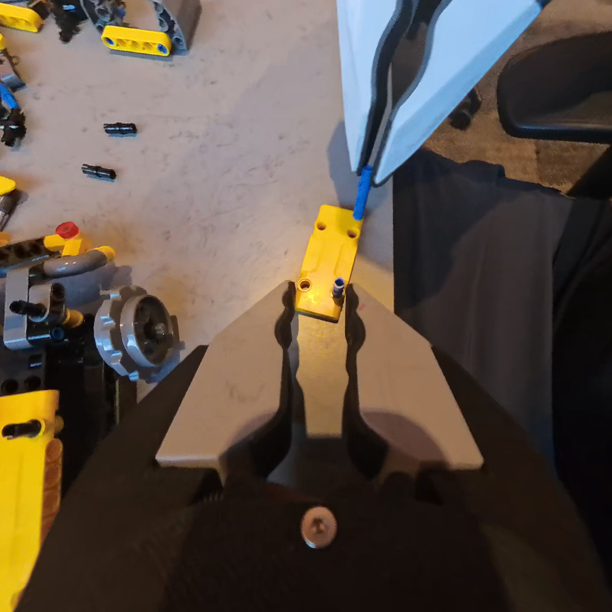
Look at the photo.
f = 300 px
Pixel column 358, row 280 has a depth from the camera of 6 in.
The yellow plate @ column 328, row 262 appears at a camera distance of 6 in.
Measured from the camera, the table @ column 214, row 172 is 7 in away.
